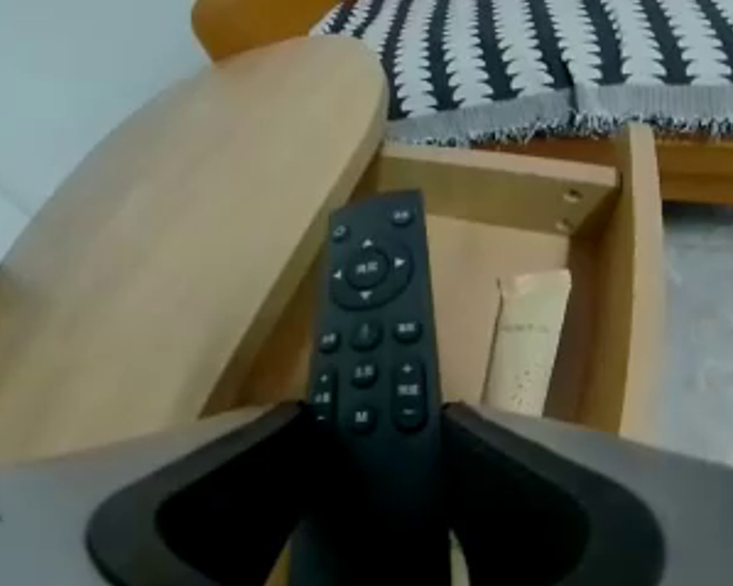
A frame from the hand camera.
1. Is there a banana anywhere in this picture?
No, there isn't.
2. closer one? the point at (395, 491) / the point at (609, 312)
point at (395, 491)
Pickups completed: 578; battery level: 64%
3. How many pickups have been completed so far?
So far, 578 pickups have been completed.
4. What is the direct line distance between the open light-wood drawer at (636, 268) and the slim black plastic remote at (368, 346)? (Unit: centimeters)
13.0
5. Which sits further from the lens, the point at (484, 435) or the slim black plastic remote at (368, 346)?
slim black plastic remote at (368, 346)
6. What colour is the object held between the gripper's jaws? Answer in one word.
Black
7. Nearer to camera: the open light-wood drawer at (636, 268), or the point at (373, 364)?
point at (373, 364)
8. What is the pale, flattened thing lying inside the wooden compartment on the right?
A squeeze tube
